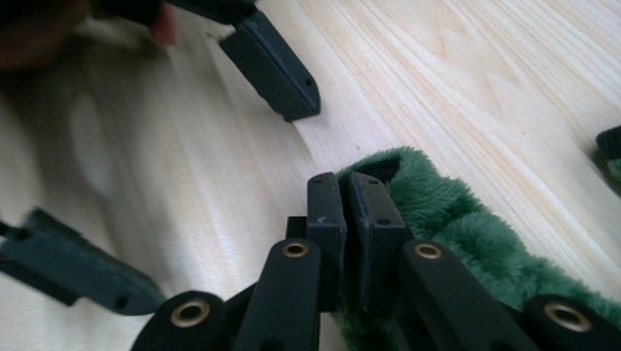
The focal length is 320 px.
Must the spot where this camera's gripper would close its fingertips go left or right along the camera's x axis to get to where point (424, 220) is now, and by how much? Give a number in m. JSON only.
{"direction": "right", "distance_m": 0.022}

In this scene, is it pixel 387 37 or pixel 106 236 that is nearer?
pixel 106 236

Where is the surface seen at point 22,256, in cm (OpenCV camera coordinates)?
(-6.5, 1.8, 7.1)

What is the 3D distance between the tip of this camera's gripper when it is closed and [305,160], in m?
0.024

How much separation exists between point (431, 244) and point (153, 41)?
6.34 inches

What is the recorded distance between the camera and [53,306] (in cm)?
10.3

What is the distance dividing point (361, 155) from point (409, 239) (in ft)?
0.212

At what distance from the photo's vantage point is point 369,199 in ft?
0.262

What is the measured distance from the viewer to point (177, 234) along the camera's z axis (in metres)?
0.115

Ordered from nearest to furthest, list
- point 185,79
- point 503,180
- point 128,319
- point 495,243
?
point 495,243 < point 128,319 < point 503,180 < point 185,79

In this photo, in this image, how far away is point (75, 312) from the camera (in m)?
0.102

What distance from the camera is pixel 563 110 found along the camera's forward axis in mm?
144

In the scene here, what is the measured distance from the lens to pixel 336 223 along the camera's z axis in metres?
0.071

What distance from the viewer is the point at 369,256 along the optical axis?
7.0cm

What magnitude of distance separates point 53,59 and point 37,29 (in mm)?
39

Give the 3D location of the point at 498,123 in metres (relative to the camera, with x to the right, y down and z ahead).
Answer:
(0.083, -0.023, 0.140)

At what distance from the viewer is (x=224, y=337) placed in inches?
1.98

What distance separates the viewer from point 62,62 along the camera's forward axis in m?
0.151

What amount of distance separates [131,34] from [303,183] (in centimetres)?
12.1

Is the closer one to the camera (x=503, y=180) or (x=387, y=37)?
(x=503, y=180)

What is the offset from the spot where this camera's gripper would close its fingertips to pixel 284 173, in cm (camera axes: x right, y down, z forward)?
(-1.9, -0.7, 1.4)

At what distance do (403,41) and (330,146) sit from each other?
2.95 inches

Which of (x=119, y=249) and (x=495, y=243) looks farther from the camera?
(x=119, y=249)

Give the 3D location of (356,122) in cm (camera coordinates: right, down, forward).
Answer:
(2.0, -2.3, 13.9)

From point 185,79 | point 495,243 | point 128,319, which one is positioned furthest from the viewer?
point 185,79

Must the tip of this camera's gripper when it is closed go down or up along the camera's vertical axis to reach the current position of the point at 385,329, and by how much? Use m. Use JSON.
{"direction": "down", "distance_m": 0.030}

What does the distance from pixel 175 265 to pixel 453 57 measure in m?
0.156
